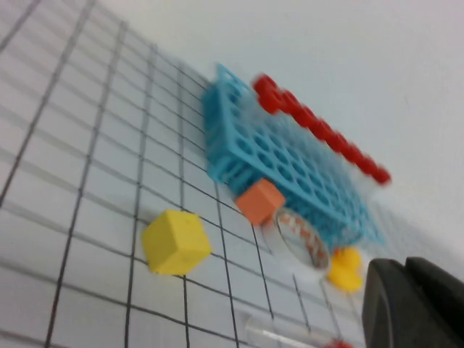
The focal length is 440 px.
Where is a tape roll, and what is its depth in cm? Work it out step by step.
Pixel: (295, 243)
Edge pixels: (270, 219), (326, 272)
Apparent size = √((326 - 270)² + (272 - 219)²) = 77 px
Real size ≈ 8.4 cm
Depth = focal length · real size / apparent size = 440 · 8.4 / 77 = 48.0 cm
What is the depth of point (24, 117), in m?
0.333
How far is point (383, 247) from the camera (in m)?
0.728
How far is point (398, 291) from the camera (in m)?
0.093
